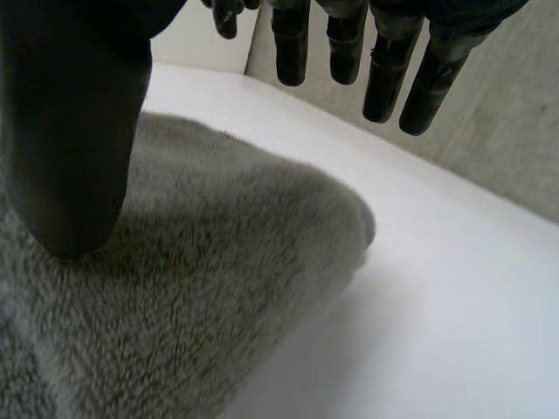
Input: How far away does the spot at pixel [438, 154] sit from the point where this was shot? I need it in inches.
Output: 25.8 in.
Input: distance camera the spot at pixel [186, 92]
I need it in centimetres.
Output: 59.9 cm.
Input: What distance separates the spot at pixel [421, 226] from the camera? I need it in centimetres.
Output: 37.4 cm.
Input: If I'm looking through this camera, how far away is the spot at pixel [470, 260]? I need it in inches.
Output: 13.3 in.
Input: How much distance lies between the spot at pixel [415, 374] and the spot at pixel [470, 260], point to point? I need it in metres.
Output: 0.180 m.
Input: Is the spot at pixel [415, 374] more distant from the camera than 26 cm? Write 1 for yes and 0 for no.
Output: 0
